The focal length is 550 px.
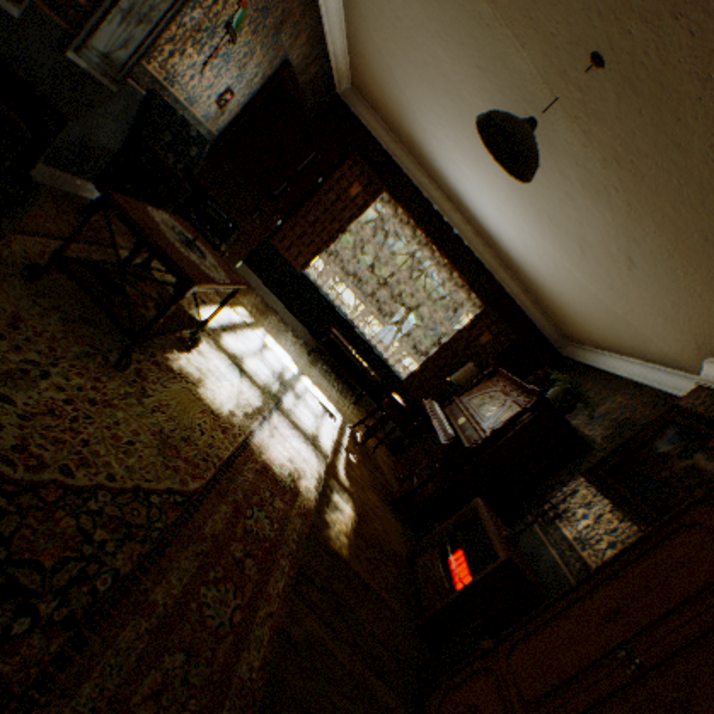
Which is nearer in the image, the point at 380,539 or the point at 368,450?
the point at 380,539

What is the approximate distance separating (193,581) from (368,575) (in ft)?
6.68

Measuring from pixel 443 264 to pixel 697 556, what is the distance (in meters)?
7.05

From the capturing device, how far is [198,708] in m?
1.75

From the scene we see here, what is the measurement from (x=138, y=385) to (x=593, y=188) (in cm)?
371

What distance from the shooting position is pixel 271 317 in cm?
863

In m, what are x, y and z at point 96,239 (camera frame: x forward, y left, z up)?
(4.66, 2.21, 0.96)

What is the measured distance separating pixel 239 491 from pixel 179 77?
3.94 metres

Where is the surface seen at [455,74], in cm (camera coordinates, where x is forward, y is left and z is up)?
(521, -84, 242)

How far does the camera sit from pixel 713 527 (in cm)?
268

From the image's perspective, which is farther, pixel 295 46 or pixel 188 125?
pixel 295 46

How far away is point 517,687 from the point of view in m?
2.63

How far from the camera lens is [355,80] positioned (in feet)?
27.7

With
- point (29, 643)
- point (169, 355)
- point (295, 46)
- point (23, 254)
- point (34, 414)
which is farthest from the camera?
point (295, 46)

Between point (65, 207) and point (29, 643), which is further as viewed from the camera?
point (65, 207)

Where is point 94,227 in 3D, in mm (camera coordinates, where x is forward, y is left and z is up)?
(4858, 2311, 1097)

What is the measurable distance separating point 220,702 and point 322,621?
116 cm

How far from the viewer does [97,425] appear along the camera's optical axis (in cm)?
258

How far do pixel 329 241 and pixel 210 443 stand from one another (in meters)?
6.17

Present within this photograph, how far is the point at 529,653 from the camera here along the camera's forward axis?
280 cm

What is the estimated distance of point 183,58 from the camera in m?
5.04

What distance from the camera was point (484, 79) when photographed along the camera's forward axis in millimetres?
4788

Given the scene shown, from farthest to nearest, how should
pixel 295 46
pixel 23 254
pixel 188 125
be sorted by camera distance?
1. pixel 295 46
2. pixel 188 125
3. pixel 23 254
